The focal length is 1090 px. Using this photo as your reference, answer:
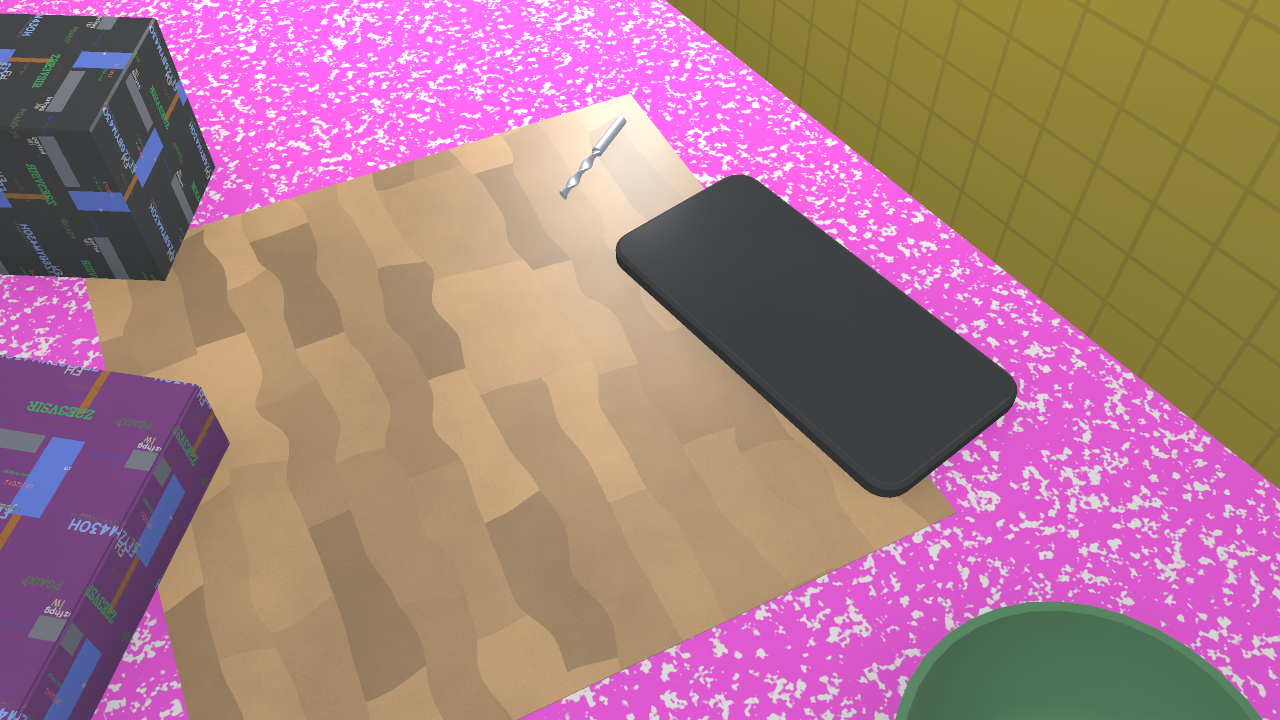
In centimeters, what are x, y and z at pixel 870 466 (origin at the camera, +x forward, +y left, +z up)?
(37.7, -8.0, -3.7)

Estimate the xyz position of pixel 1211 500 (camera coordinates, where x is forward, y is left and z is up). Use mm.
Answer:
(379, -200, -49)

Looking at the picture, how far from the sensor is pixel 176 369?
0.415 m

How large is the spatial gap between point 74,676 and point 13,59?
23.5cm

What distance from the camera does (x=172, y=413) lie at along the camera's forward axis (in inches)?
14.12

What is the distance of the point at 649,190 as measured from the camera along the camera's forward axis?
0.477 metres

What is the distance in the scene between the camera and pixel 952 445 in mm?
384

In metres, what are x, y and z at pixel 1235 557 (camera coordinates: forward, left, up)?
(0.365, -0.200, -0.066)

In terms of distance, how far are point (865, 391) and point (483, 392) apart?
14.2 cm

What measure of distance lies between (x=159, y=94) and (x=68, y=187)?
0.054 meters

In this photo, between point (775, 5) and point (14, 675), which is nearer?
point (14, 675)

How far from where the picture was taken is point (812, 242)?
17.55 inches

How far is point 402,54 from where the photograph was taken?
0.540 metres

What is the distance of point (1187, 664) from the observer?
313 millimetres

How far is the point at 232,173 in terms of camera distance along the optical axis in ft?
1.592

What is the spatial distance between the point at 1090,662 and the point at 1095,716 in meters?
0.016

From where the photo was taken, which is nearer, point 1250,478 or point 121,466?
point 121,466

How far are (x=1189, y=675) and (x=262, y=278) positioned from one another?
14.24 inches

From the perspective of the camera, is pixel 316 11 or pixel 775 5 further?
pixel 775 5

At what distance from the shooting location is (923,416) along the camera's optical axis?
1.282ft

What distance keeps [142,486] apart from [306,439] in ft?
0.211

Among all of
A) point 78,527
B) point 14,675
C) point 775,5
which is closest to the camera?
point 14,675

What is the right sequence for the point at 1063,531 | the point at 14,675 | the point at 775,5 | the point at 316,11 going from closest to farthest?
the point at 14,675
the point at 1063,531
the point at 316,11
the point at 775,5
